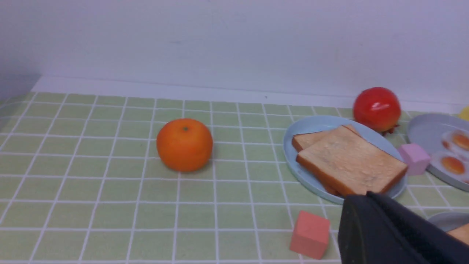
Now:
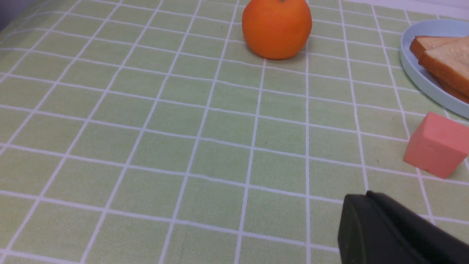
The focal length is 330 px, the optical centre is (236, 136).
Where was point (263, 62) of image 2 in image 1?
[178, 175]
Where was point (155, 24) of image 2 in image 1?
[81, 152]
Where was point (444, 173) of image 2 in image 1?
[317, 256]
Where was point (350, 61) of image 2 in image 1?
[247, 162]
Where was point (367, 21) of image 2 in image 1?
[260, 121]
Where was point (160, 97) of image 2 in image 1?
[91, 227]
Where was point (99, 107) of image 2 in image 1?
[38, 248]
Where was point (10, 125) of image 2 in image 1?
out of view
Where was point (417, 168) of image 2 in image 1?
[299, 254]
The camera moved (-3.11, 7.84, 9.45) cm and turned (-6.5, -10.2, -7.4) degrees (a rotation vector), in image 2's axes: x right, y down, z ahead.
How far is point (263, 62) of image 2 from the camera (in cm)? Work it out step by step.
Same point in image 1: (178, 175)
Lens distortion: small
With the camera's turn undone = (178, 175) rotated by (6.5, 10.2, 7.4) degrees = (235, 133)
Parallax in y = 133 − 62 = 71 px
Pixels from centre = 133 − 136 = -3 px
Depth = (focal length × move down − pixels from centre × move ahead) ÷ parallax = (330 × 7.84 − (-3) × 9.45) ÷ 71 = (2587.2 − (-28.35)) ÷ 71 = 2615.55 ÷ 71 = 36.8 cm
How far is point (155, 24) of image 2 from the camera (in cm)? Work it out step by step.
Same point in image 1: (81, 152)
Lens distortion: small
With the camera's turn undone = (81, 152) rotated by (6.5, 10.2, 7.4) degrees = (149, 99)
Parallax in y = 99 − 24 = 75 px
Pixels from centre = 99 − 136 = -37 px
Depth = (focal length × move down − pixels from centre × move ahead) ÷ parallax = (330 × 7.84 − (-37) × 9.45) ÷ 75 = (2587.2 − (-349.65)) ÷ 75 = 2936.85 ÷ 75 = 39.2 cm
